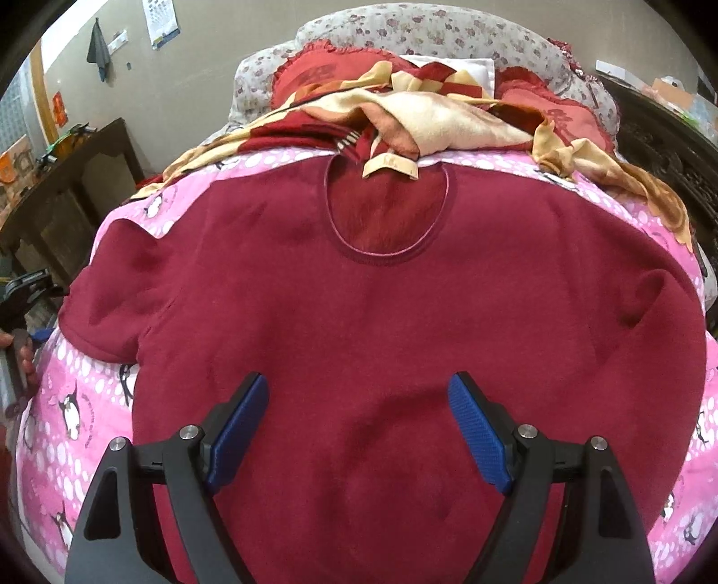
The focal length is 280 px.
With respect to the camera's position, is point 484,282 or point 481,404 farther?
point 484,282

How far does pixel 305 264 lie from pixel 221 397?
101mm

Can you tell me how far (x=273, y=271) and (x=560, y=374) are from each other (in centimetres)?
19.2

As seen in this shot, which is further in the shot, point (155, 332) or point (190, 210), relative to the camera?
point (190, 210)

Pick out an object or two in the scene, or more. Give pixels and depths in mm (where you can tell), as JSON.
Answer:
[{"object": "dark red sweater", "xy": [404, 314], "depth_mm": 162}, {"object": "floral pillow", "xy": [404, 32]}, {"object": "rumpled red-and-cream blanket", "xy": [426, 117], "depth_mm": 226}]

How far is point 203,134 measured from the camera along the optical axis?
1035 millimetres

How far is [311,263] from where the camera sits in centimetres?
18.2

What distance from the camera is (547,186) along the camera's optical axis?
0.17 m

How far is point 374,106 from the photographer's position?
233 millimetres

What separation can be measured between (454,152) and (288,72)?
2.072ft

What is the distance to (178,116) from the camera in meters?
0.94

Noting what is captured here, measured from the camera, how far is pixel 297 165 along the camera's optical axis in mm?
223

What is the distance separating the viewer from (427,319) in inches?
6.28

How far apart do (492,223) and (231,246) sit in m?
0.19

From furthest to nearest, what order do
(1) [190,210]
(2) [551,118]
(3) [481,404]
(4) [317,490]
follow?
(2) [551,118], (1) [190,210], (4) [317,490], (3) [481,404]

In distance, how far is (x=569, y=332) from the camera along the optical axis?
0.14 metres

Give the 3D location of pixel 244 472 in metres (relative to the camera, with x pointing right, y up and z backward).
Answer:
(-0.067, -0.099, -0.128)

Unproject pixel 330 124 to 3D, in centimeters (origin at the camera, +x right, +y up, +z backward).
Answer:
(-3.3, 19.5, -25.8)
